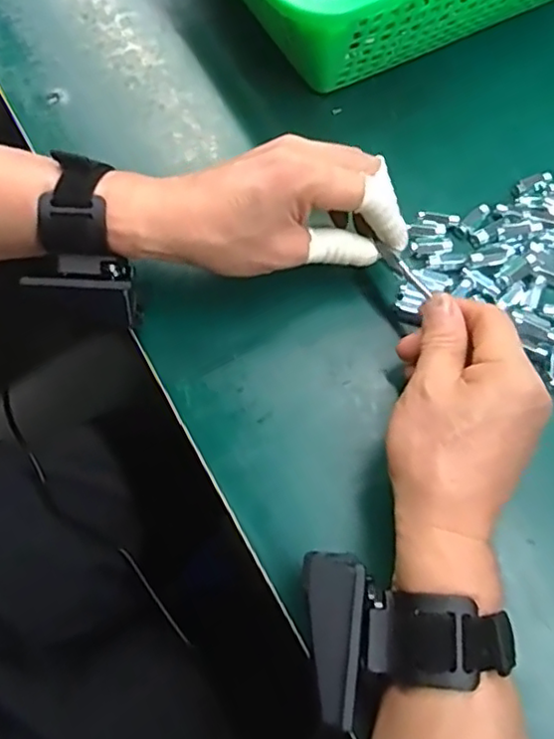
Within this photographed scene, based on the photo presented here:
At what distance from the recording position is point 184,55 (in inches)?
18.95

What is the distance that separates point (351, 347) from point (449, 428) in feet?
0.36

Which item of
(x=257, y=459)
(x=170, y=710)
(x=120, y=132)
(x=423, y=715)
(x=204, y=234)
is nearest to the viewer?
(x=423, y=715)

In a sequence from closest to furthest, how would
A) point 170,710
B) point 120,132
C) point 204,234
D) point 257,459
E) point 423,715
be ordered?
1. point 423,715
2. point 204,234
3. point 257,459
4. point 120,132
5. point 170,710

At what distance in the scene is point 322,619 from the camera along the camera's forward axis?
1.016 ft

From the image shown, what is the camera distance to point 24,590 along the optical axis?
0.49 metres

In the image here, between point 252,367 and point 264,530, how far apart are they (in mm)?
97

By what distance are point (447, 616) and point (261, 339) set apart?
0.632 ft

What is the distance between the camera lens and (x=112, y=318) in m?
1.22

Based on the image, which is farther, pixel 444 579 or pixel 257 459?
pixel 257 459

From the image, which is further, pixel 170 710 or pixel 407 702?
pixel 170 710

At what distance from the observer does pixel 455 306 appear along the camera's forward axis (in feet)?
1.11

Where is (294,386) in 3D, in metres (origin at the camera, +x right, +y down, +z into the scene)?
(0.012, 0.008, 0.391)

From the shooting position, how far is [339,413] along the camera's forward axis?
14.99 inches

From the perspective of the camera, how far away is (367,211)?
0.34 metres

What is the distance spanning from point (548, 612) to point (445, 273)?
20.2 centimetres

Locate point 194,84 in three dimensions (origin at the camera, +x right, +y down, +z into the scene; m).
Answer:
(-0.064, -0.223, 0.472)

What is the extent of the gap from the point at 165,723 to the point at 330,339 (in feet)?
1.03

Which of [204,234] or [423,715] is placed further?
[204,234]

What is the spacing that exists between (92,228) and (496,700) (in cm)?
29.4

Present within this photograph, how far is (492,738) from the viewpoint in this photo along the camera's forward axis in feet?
0.90

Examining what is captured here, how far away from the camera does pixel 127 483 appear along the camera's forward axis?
520 millimetres

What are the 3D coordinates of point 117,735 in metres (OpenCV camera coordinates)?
(-0.112, 0.257, 0.497)
